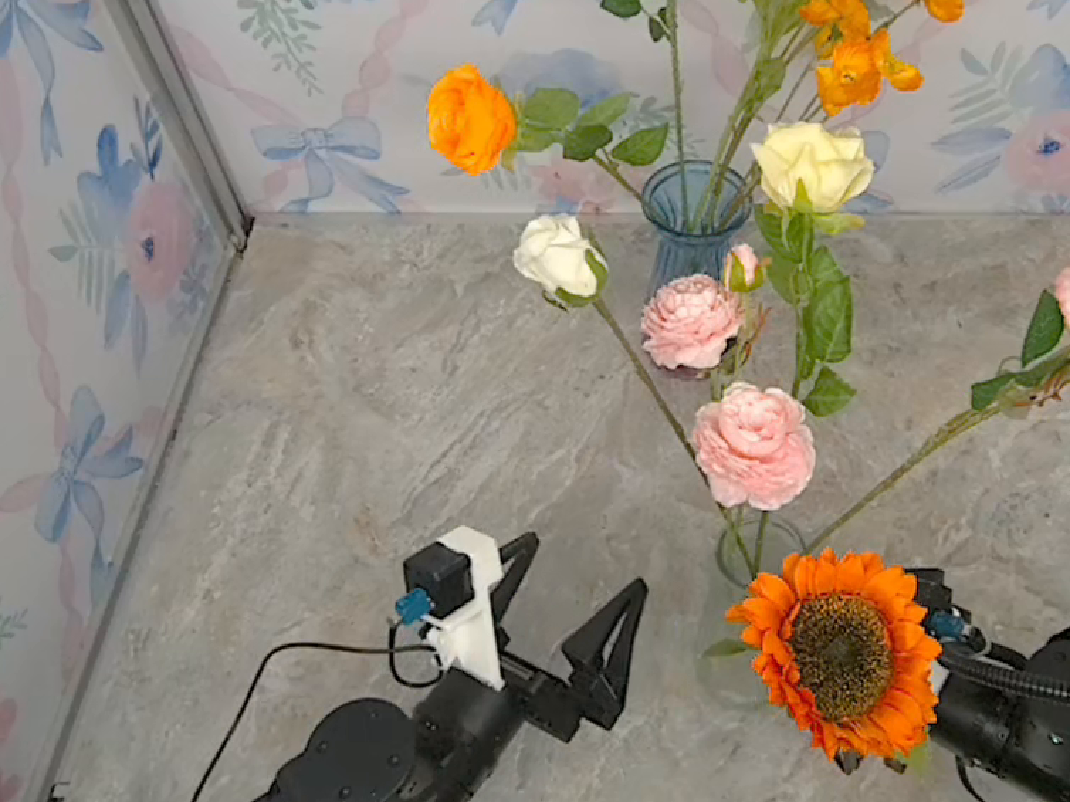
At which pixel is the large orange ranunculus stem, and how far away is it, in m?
(474, 121), 0.719 m
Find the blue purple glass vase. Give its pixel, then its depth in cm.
(693, 207), 99.2 cm
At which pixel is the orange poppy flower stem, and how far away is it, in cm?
(856, 60), 83.4 cm
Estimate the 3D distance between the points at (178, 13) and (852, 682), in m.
0.936
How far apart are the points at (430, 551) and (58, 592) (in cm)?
53.4
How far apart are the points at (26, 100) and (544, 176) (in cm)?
51.5
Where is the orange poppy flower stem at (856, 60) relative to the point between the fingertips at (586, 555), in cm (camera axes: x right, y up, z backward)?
20.0, 36.1, -13.5
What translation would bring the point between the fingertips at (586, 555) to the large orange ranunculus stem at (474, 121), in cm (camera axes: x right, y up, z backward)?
-7.8, 29.0, -2.0
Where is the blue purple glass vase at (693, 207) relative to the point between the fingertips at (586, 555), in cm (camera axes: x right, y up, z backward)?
7.4, 26.3, -29.3
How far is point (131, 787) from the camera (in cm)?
83.6
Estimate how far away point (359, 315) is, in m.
1.150
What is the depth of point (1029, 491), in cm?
101.1
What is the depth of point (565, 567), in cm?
96.6
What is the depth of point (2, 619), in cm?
84.9
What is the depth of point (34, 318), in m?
0.890
